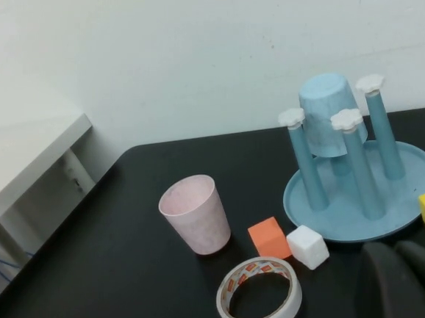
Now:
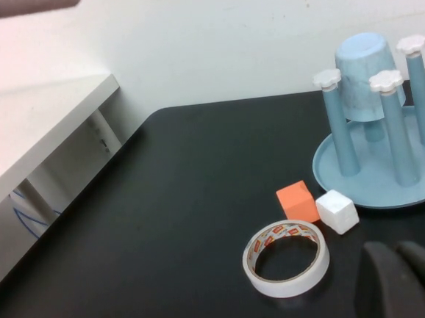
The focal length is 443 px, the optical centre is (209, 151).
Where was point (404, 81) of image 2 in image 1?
[365, 118]
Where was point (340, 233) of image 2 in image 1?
[312, 268]
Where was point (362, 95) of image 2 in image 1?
[326, 132]
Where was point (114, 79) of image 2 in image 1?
[86, 118]
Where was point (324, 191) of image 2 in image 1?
[295, 226]
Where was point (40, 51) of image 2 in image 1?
[11, 92]
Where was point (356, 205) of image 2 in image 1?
[325, 239]
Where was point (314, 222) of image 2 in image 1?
[285, 259]
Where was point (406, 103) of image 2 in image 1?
[368, 138]
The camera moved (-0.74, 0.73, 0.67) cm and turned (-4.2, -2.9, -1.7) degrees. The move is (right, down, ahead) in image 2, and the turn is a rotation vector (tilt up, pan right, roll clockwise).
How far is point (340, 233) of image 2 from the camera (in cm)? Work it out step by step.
In image 1: (312, 268)
Lens distortion: small
Without the rotation = (312, 268) rotated by (4.2, 2.9, 1.7) degrees = (331, 238)
Disparity in x = 331 - 340 = -9 px, too small to triangulate
Depth by eye ≈ 45.8 cm
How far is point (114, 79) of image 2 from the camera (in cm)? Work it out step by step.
In image 1: (86, 118)
Lens distortion: small
Without the rotation = (86, 118) rotated by (4.2, 2.9, 1.7) degrees = (110, 82)
Disparity in x = 110 - 114 = -4 px, too small to triangulate
Depth by eye ≈ 100.1 cm
